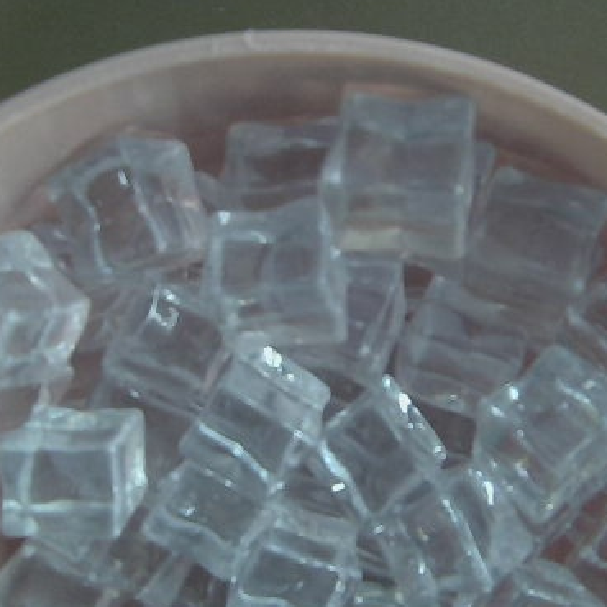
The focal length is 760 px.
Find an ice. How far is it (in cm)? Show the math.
Position in the image: (397, 181)
Endpoints: (394, 253), (399, 101)
Apparent size = sqrt((399 - 394)^2 + (253 - 101)^2) = 152 px
Real size ≈ 2.7 cm
Depth = focal length * real size / apparent size = 760 * 2.7 / 152 = 13.5 cm
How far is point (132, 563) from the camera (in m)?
0.173
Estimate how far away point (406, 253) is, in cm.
14.3
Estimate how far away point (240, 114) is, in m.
0.148
